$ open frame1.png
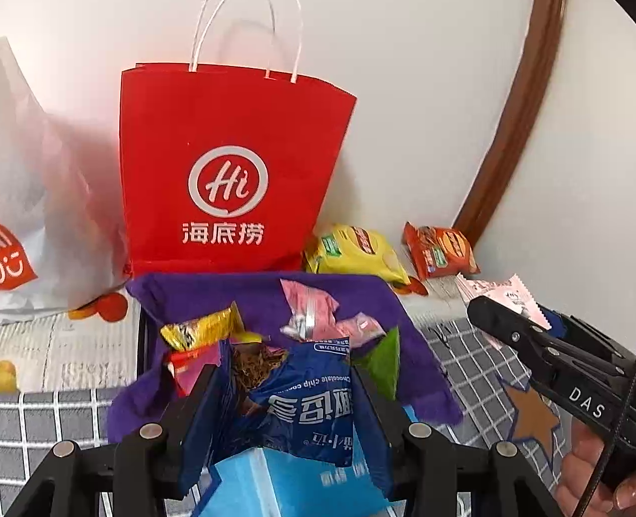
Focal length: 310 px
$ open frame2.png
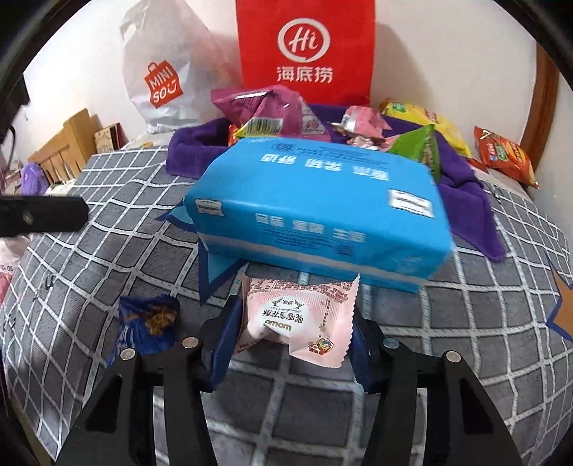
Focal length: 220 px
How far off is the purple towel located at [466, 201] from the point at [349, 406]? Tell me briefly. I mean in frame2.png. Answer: Somewhere around 184mm.
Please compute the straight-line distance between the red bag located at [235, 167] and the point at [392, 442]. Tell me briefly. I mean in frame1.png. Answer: They're about 290mm apart.
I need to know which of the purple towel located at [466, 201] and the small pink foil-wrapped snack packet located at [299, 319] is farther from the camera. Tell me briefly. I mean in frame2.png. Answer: I think the purple towel.
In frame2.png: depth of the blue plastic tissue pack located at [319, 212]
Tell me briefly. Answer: The camera is 106mm from the blue plastic tissue pack located at [319, 212].
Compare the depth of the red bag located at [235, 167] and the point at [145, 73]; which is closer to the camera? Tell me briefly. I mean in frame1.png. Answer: That would be the point at [145, 73].
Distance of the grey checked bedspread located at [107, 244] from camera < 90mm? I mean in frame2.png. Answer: no
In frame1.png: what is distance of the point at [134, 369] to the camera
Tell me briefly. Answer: Somewhere near 265mm.
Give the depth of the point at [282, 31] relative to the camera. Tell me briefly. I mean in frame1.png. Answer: About 324mm.
